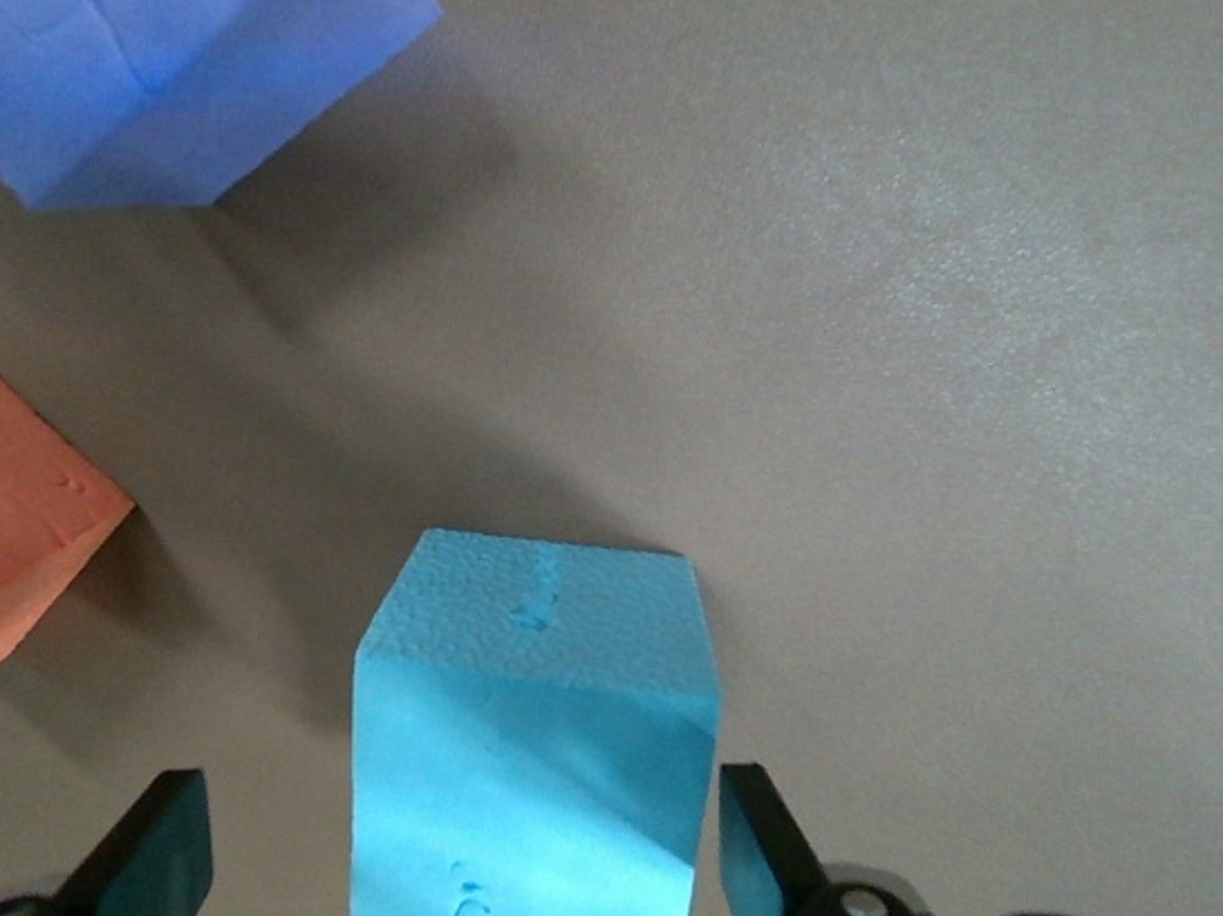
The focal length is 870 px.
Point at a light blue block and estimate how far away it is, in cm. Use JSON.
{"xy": [540, 702], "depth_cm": 13.3}
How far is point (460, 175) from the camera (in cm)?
17.0
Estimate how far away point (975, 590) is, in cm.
18.3
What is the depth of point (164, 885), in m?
0.13
